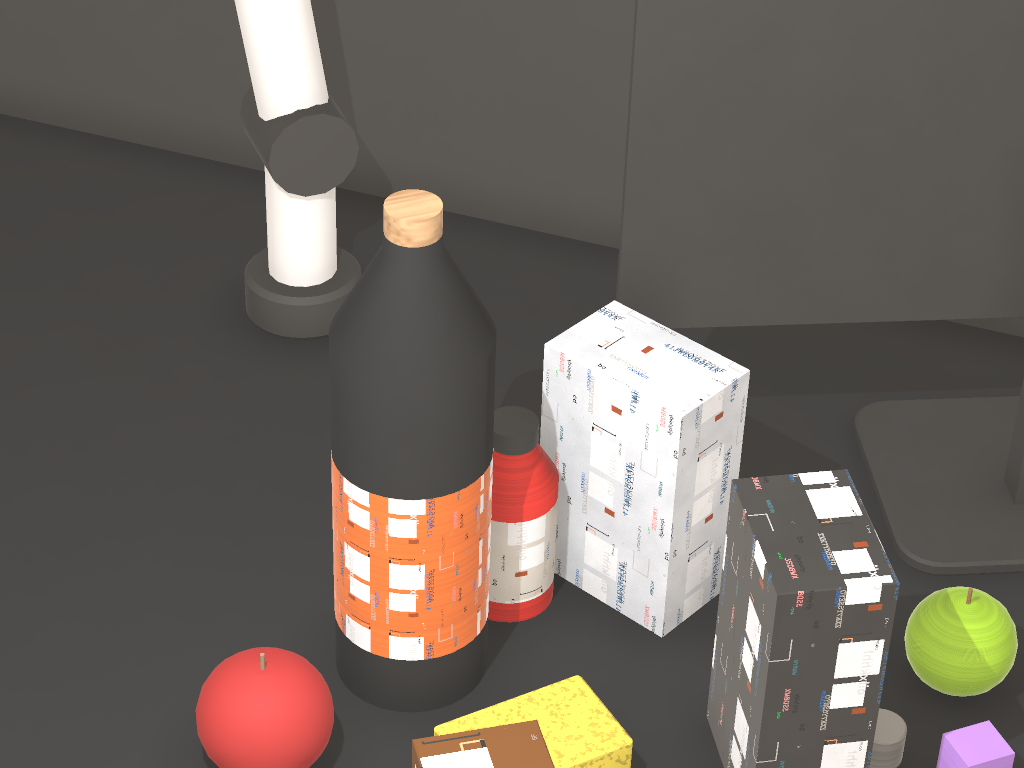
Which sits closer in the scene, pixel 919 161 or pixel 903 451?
pixel 919 161

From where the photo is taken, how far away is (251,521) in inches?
57.85

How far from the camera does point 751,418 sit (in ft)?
5.152

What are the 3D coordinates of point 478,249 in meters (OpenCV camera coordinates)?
(-0.025, -0.099, 1.728)

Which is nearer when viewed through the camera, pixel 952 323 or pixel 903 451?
pixel 903 451

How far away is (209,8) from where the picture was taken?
174.1cm

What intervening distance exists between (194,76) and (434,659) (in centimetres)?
63.5

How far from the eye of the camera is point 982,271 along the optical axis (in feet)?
4.630

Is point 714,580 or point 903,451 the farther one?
point 903,451

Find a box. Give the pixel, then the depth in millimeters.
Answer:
[800, 625], 1180 millimeters

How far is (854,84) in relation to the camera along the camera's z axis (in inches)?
52.20

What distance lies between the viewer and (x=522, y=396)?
1.583 m

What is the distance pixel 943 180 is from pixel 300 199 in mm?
444

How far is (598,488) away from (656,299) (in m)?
0.120

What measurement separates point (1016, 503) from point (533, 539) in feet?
1.080

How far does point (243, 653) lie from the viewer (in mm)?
1279

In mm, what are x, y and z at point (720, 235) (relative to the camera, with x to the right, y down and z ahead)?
(122, -87, 1378)

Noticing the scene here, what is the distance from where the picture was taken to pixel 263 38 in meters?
1.502
